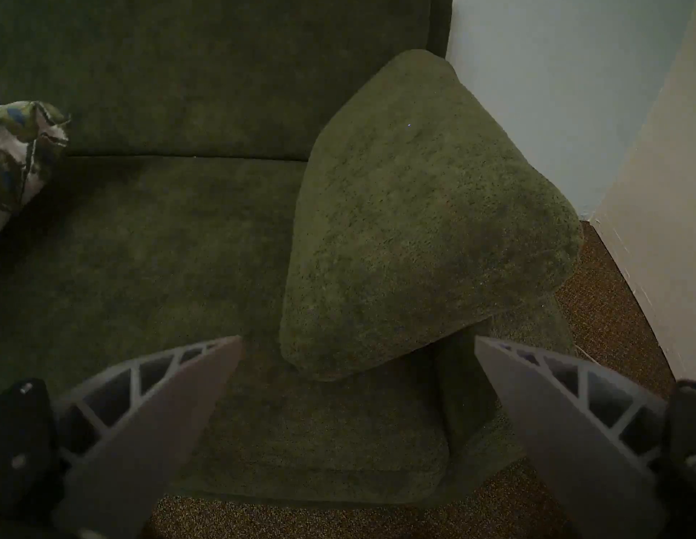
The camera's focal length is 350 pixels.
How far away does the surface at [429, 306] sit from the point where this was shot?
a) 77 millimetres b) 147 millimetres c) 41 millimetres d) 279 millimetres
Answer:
d
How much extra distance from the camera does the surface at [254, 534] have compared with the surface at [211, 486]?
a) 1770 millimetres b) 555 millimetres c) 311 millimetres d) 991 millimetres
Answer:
c
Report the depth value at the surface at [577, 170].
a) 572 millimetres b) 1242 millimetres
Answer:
b
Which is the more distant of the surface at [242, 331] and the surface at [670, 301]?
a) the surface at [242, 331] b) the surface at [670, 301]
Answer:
b
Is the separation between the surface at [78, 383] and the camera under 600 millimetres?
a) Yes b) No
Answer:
a
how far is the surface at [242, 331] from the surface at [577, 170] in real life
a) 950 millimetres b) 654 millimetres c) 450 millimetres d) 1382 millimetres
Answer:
d
